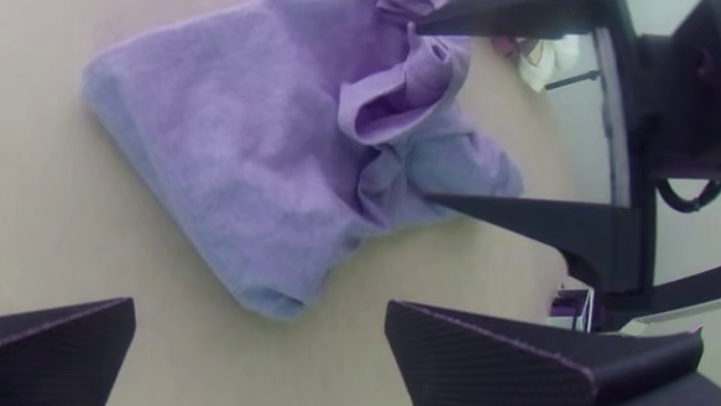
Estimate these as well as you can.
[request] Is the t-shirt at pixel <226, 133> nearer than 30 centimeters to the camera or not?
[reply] Yes.
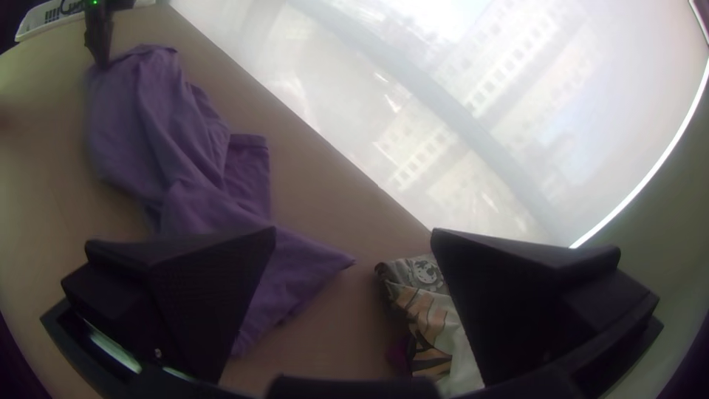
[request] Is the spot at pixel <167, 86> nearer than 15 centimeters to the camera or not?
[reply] No.
